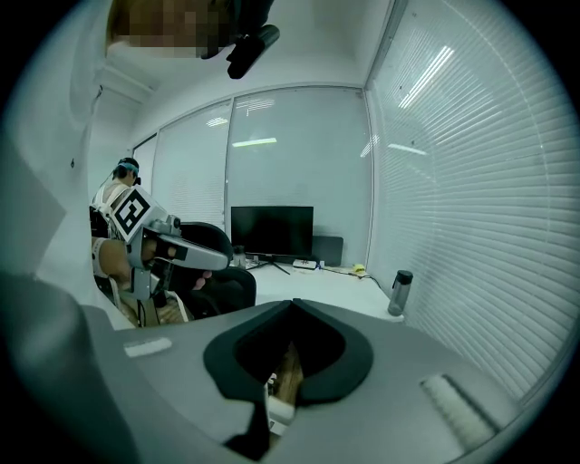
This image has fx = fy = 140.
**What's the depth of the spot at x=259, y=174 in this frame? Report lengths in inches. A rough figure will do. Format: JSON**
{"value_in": 43}

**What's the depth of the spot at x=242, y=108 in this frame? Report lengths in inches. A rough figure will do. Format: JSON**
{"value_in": 41}

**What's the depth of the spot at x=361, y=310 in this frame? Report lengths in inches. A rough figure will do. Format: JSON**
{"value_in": 21}

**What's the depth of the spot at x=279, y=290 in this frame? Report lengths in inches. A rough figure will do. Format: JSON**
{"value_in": 28}

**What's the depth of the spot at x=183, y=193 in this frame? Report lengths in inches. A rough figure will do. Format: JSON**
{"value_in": 49}

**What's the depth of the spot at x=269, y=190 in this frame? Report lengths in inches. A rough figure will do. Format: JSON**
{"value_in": 43}

